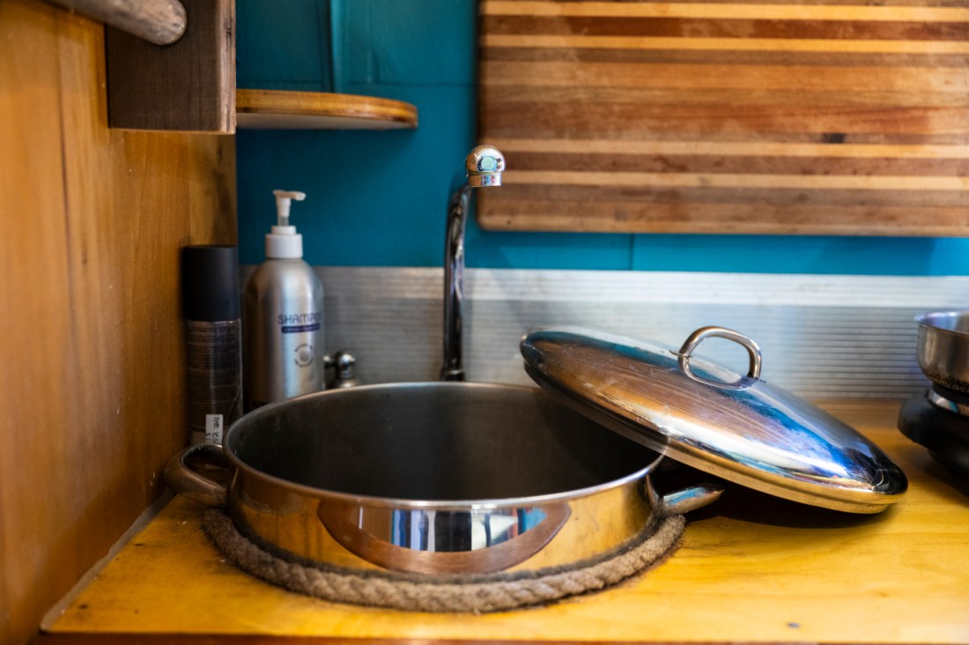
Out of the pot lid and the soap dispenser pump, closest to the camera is the pot lid.
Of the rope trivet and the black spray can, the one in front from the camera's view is the rope trivet.
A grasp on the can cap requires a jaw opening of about 0.044 meters.
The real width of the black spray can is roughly 0.044 meters.
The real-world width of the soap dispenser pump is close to 0.064 meters.
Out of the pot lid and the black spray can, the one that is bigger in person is the pot lid.
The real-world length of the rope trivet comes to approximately 0.294 meters.
